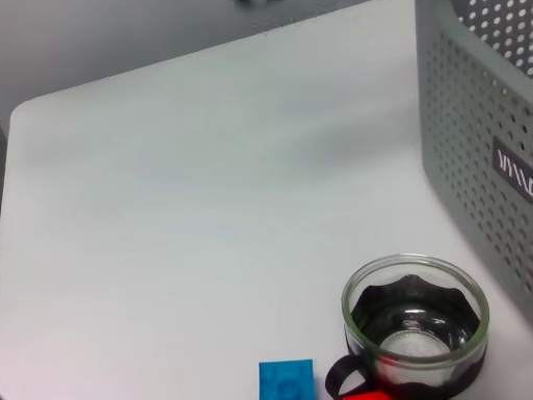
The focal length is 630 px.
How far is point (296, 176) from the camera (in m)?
0.523
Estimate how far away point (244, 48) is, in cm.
72.6
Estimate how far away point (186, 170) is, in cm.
56.1
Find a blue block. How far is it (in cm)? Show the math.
Position in the image: (285, 379)
Opposite edges: (260, 379), (313, 379)
Span in the image = 313 - 260 = 53 px
Real span ≈ 3.0 cm
Depth = focal length * real span / span in the image = 630 * 3.0 / 53 = 35.7 cm
